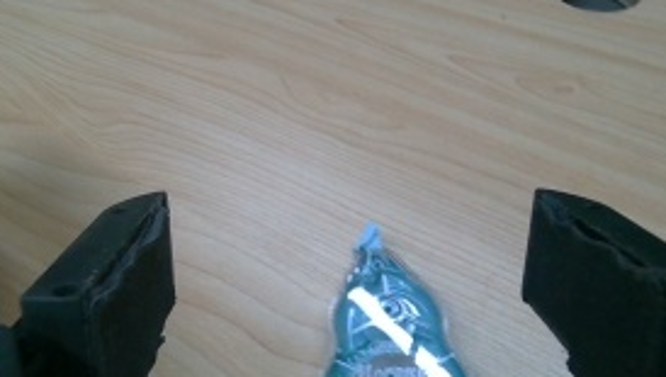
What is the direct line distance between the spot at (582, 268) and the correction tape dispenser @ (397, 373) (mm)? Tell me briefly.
Just about 106 millimeters.

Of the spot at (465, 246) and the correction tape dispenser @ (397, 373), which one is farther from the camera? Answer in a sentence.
The spot at (465, 246) is deeper.

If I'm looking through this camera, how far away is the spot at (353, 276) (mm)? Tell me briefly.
Depth: 202 millimeters.

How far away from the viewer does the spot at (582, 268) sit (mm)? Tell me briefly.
Looks like 82 millimeters.

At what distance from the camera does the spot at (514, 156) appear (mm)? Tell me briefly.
Roughly 250 millimeters from the viewpoint.

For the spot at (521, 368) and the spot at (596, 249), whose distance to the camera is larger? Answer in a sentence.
That's the spot at (521, 368).

